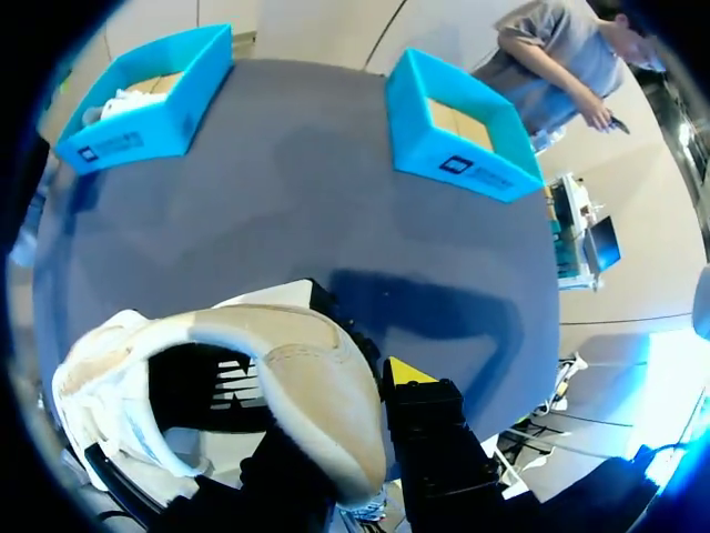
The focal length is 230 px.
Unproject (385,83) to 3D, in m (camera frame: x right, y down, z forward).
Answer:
(0.039, -0.495, 0.463)

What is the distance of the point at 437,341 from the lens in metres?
0.416

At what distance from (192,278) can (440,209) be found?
0.476 m

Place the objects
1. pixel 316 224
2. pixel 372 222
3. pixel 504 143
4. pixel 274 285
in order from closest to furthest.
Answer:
pixel 274 285
pixel 316 224
pixel 372 222
pixel 504 143

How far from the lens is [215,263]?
29.5 cm

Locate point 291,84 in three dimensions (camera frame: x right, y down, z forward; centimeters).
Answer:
(-17.8, -42.1, 37.4)

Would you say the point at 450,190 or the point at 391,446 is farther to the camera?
the point at 450,190

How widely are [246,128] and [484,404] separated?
2.563 feet

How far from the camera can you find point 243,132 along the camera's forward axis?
329mm

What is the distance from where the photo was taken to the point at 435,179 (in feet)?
1.525

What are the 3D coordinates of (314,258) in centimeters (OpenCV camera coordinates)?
(-8.7, -2.3, 35.4)

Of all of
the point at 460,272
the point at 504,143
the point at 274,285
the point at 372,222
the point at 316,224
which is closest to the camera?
the point at 274,285

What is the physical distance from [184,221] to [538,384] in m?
0.985

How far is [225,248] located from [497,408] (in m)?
0.686

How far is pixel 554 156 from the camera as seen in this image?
60.40 inches

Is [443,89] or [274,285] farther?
[443,89]

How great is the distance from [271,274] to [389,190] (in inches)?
10.27

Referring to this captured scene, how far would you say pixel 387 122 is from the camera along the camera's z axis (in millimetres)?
447

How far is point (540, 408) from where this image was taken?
101.2cm

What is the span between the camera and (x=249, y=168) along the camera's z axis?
32.9 cm

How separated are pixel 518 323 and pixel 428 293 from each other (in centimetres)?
31.6

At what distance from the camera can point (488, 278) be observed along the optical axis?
48.9 cm

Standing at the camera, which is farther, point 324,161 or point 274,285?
point 324,161
